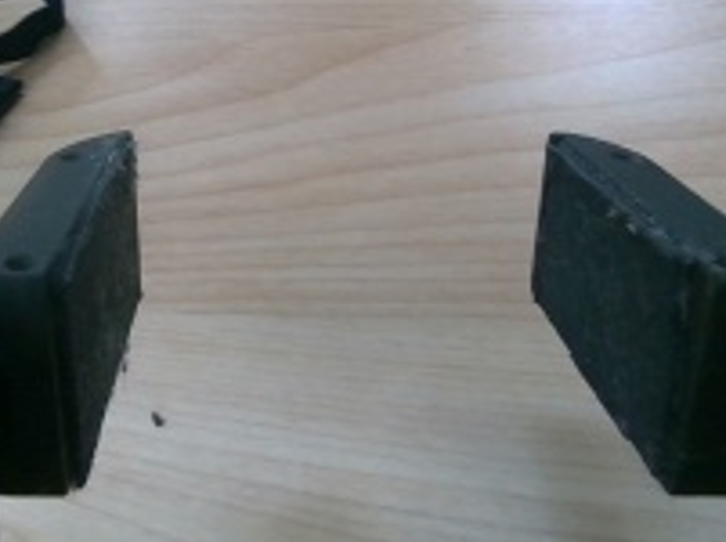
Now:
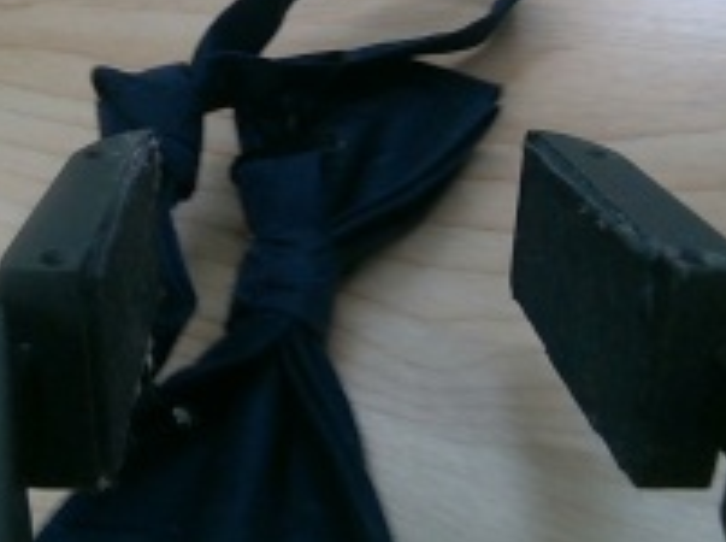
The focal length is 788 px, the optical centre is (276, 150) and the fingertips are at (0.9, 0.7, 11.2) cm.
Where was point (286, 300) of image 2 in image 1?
out of view
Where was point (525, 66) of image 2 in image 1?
[50, 66]
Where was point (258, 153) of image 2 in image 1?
out of view
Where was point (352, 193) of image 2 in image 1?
out of view
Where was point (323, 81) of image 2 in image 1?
out of view
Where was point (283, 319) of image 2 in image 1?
out of view
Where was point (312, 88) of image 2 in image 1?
out of view
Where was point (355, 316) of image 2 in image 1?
out of view
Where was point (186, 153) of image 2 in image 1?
out of view
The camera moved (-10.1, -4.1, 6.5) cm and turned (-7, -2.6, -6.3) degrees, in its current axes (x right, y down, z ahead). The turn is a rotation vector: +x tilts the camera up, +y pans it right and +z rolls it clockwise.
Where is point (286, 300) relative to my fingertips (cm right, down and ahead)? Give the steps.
Match in image 1: out of view, so can't triangulate
Depth ≈ 11.1 cm
Right of the camera = (x - centre x) × depth / focal length = (286 - 276) × 11.1 / 788 = 0.1 cm
Down from the camera = (y - centre y) × depth / focal length = (300 - 150) × 11.1 / 788 = 2.1 cm
Offset = (right, down, depth) - fingertips = (0.1, 2.1, 11.1) - (0.9, 0.7, 11.2) = (-0.8, 1.4, -0.1) cm
If I closed now, would that point be between the fingertips? maybe
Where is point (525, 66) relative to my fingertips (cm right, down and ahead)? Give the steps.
Match in image 1: (50, 66)
Lens distortion: small
With the camera's turn undone = (50, 66) rotated by (7, 2.6, 6.3) degrees = (100, -54)
Parallax in x = 100 - 525 = -425 px
Pixels from centre = 100 - 276 = -176 px
Depth = (focal length × move right - pixels from centre × move ahead) / parallax = (788 × (-10.1) - (-176) × 6.5) / (-425) = (-7958.8 - (-1144)) / (-425) = -6814.8 / (-425) = 16.0 cm
Right of the camera = (x - centre x) × depth / focal length = (525 - 276) × 16.0 / 788 = 5.1 cm
Down from the camera = (y - centre y) × depth / focal length = (66 - 150) × 16.0 / 788 = -1.7 cm
Offset = (right, down, depth) - fingertips = (5.1, -1.7, 16.0) - (0.9, 0.7, 11.2) = (4.2, -2.4, 4.8) cm
If I closed now, would that point be between the fingertips? no
